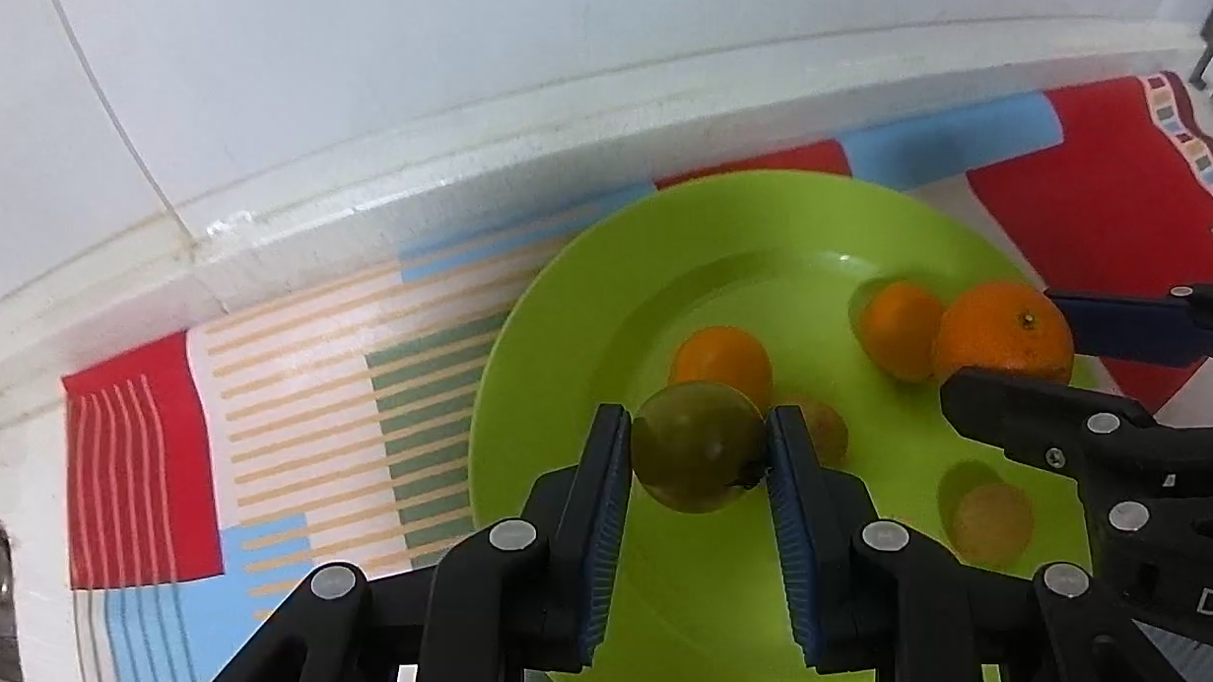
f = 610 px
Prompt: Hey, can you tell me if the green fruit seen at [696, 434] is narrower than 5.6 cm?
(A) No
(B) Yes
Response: (B)

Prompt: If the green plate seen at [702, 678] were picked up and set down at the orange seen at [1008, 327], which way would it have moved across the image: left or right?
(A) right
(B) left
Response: (A)

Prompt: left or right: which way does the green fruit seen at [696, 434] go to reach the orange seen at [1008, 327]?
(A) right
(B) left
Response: (A)

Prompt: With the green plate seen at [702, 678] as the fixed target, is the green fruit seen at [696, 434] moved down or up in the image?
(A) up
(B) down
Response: (B)

